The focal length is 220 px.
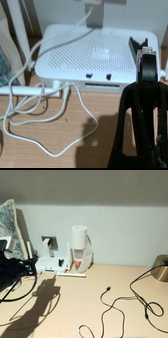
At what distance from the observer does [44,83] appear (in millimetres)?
368

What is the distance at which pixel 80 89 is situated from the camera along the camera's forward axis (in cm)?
37.1

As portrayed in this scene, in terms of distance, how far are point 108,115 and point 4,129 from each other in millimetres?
148

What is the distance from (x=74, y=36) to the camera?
0.399m

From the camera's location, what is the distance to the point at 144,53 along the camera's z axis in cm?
12.6

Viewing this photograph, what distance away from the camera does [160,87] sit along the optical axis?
11.2 cm

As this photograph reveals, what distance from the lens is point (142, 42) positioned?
1.243ft

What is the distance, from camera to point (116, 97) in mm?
365

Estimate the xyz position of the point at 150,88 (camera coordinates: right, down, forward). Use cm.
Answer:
(3.6, 0.2, 11.4)

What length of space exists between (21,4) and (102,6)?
0.428ft

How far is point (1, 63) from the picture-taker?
34.6cm

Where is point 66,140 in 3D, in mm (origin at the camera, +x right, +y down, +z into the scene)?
(-24, 82, 328)

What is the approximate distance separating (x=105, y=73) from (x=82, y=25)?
0.113 meters

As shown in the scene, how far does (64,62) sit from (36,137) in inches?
4.83

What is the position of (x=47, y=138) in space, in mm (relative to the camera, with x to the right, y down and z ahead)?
(-52, 80, 334)

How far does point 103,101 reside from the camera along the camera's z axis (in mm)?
362

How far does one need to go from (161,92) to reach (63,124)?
0.253 metres

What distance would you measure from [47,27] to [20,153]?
219 mm
